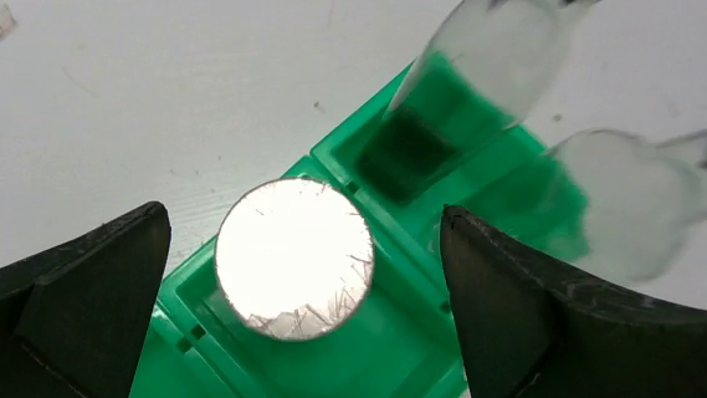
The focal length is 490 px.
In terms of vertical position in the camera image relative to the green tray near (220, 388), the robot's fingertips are further up.
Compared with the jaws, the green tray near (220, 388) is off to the left.
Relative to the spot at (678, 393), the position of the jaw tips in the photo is higher.
